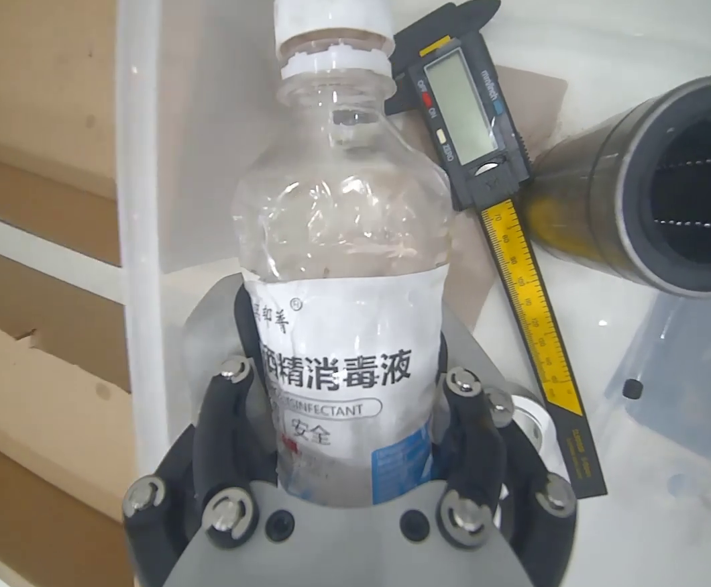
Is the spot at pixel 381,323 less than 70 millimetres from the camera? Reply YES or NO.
NO
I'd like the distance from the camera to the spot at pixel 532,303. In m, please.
0.141 metres
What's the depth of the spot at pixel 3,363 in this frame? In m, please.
0.234 metres
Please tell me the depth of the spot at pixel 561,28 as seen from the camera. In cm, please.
12.4 centimetres
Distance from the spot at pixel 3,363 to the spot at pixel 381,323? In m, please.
0.333 metres
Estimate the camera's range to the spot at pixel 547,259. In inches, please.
5.7 inches
